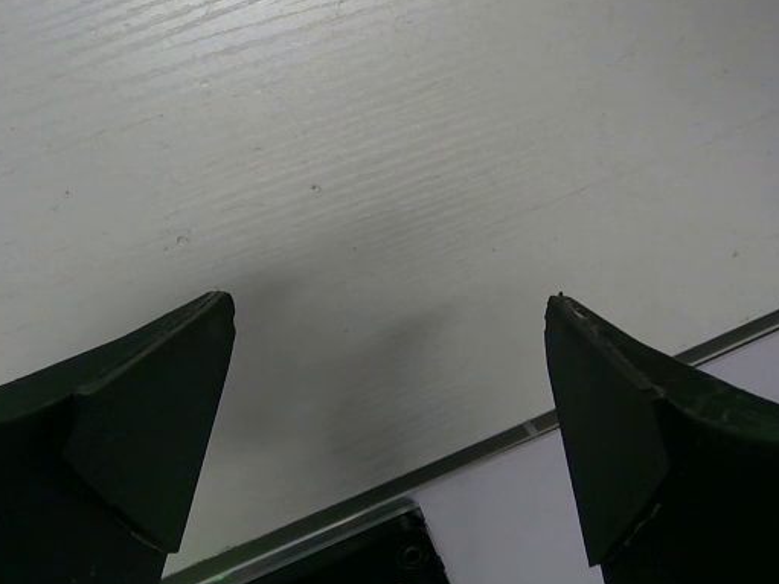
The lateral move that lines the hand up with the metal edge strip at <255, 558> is 6 centimeters to the left.
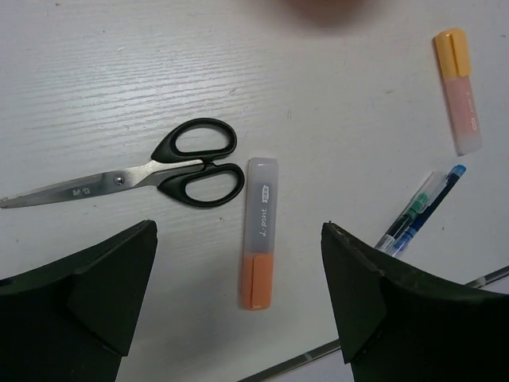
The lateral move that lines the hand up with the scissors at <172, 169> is 5 centimeters to the left.
